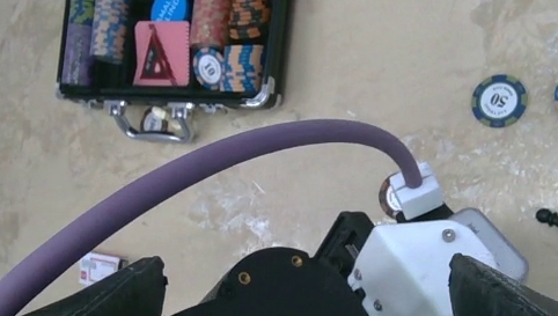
Input: How far does the surface at (542, 8) lie from the point of view of this shot? Use cm. No need to be exact. Leave out the unit.
Output: 37
Input: Say how far the surface at (455, 21) is from the surface at (468, 13). Use cm. No need to be exact. Leave out the unit.
Output: 1
Input: What's the range from the camera to the surface at (88, 29)? Use cm. No need to be exact. Leave out the unit.
Output: 59
Input: Say which is more distant from the camera: the surface at (455, 21) or the surface at (294, 288).
Output: surface at (455, 21)
Input: Length of the straight line joining the surface at (50, 72) and the surface at (88, 29)? Use cm. No need to be exact. Leave out the unit.
Output: 13
Input: How far from the camera would you say the surface at (468, 13) is? Use cm. No need to be exact. Leave out the unit.
Output: 40
